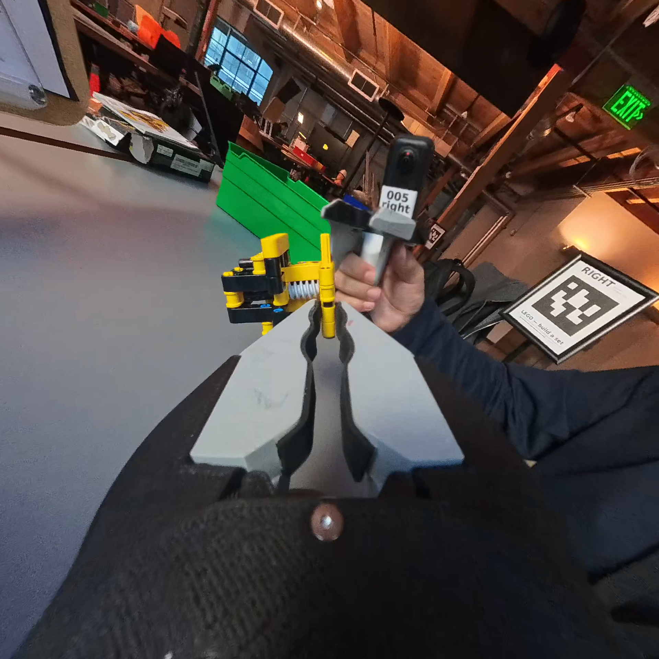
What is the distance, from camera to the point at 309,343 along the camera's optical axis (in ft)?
0.345

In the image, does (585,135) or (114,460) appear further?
(585,135)

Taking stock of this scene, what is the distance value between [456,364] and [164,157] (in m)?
0.561

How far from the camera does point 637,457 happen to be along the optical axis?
0.928ft

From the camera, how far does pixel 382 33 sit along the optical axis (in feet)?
15.201

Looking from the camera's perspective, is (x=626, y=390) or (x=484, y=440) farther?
(x=626, y=390)

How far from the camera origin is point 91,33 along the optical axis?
1.230 meters

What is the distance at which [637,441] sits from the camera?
0.291 m

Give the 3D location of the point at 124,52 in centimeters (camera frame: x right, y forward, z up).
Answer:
(-103.4, 139.2, 139.4)

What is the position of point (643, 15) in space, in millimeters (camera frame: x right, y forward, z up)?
(2691, 2373, 2697)

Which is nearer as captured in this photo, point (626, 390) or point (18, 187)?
point (18, 187)

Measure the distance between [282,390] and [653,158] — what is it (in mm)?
4957

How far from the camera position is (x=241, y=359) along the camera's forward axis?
9.3 centimetres

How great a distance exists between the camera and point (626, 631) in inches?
7.80

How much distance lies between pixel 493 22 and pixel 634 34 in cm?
121.3

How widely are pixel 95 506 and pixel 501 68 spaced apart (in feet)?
14.425

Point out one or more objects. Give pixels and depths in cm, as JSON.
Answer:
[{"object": "lego model", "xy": [276, 285], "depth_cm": 13.2}, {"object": "worktop", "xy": [89, 285], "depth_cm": 20.0}, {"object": "upright yellow beam", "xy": [326, 285], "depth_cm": 13.8}]

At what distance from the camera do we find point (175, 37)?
12.530 ft
